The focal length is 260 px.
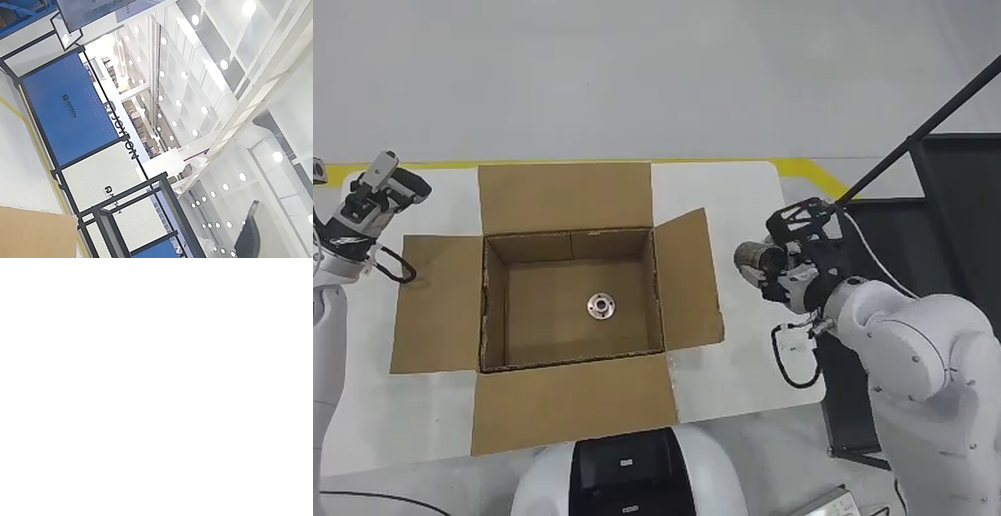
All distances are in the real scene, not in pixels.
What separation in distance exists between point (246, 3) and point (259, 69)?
4.162 feet

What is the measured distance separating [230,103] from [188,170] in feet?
6.692

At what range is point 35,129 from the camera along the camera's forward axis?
11.722 feet

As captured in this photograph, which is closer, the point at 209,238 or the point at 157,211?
the point at 157,211

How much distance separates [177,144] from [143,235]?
4.431 m

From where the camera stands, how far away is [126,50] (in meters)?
6.758

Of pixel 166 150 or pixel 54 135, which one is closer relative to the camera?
pixel 54 135

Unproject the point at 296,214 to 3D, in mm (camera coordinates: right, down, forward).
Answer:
(3430, 2035, 6366)

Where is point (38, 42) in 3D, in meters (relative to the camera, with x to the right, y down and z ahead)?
(-1.498, -1.098, 3.446)

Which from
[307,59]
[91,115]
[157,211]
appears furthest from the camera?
[307,59]

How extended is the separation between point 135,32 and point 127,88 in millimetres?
1267

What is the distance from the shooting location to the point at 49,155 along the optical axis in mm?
3452

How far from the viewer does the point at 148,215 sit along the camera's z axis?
3.112 metres

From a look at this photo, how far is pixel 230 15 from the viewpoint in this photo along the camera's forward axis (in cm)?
601.6

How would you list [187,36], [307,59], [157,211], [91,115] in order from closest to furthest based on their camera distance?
[157,211], [91,115], [307,59], [187,36]

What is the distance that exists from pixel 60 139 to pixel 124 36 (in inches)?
147.91

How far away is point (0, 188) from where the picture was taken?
6.149 ft

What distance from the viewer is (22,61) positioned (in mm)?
3784

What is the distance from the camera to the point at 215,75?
668.4 centimetres

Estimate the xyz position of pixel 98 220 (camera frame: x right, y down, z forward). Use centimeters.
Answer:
(-25.1, 39.6, 108.4)

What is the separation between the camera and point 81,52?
160.00 inches

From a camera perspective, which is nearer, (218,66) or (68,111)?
(68,111)

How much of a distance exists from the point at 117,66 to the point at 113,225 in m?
5.928
